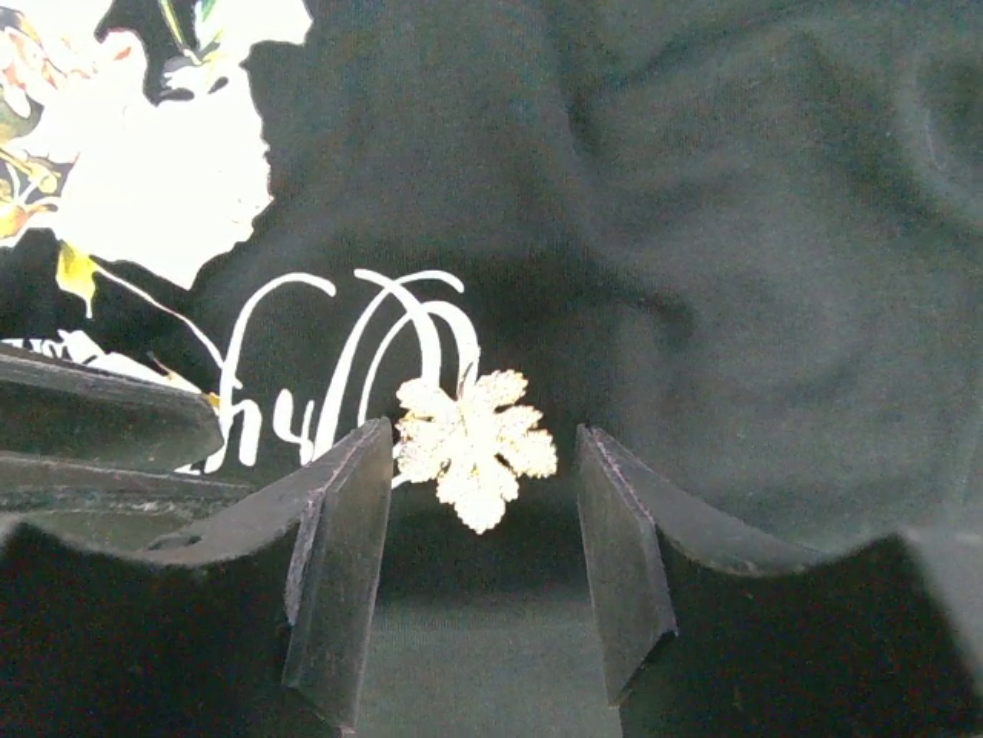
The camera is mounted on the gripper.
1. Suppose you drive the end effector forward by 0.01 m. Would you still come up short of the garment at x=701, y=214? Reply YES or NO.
YES
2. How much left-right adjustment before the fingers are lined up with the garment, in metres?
Right by 0.050 m
